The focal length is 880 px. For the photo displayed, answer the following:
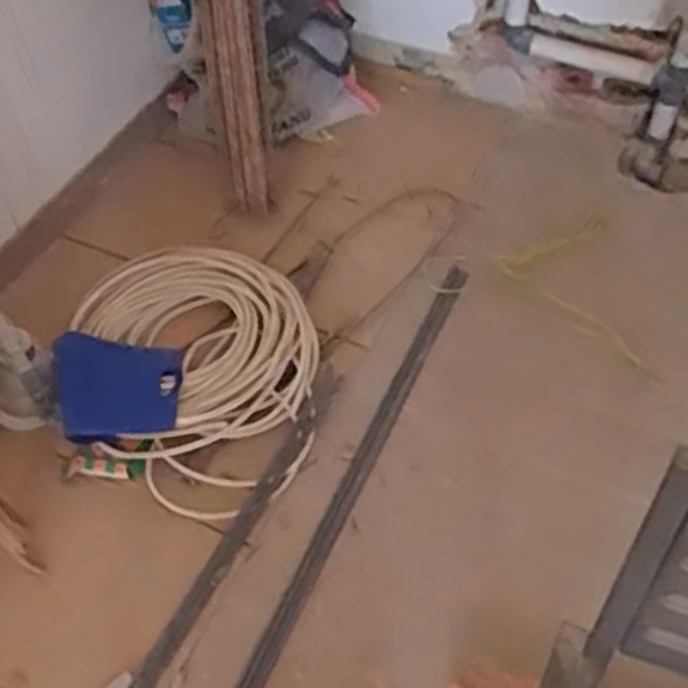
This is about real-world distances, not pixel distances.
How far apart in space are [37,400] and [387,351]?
2.116 ft

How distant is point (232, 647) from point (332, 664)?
15.1cm

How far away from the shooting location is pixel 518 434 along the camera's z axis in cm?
162.2

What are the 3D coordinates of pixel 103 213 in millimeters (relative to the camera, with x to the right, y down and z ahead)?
(-513, -279, 1862)

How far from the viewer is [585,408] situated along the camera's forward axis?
5.518 feet

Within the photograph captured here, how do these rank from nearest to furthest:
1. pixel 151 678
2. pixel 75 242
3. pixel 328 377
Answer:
1. pixel 151 678
2. pixel 328 377
3. pixel 75 242

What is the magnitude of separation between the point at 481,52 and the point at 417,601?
52.40 inches

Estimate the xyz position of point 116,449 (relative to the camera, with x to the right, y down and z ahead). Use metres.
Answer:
(-0.384, 0.178, 1.477)

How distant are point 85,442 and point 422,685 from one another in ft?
2.171

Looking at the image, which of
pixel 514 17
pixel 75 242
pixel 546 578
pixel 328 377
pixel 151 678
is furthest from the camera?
pixel 514 17

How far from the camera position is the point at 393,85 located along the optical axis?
2.225 meters

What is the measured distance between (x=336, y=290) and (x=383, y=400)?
0.854 ft

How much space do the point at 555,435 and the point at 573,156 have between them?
813mm

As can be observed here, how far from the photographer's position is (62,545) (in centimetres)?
151.6

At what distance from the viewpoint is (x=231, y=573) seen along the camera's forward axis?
138.5 centimetres

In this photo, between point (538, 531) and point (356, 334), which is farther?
point (356, 334)

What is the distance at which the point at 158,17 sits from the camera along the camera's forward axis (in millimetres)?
1915

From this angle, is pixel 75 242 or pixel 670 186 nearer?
pixel 75 242

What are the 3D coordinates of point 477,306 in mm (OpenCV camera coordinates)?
(271, -77, 1802)

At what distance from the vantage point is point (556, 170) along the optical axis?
2153 millimetres

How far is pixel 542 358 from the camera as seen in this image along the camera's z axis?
1753mm

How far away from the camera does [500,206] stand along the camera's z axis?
2221mm

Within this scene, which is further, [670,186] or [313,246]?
[670,186]
